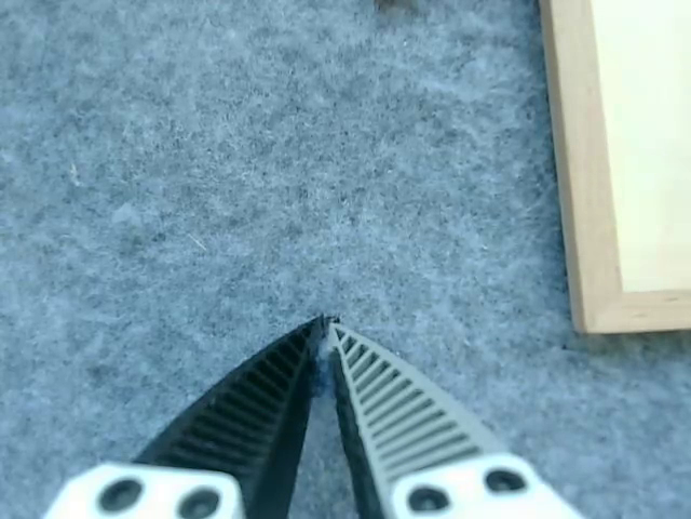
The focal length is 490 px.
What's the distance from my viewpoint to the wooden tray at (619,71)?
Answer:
124 mm.
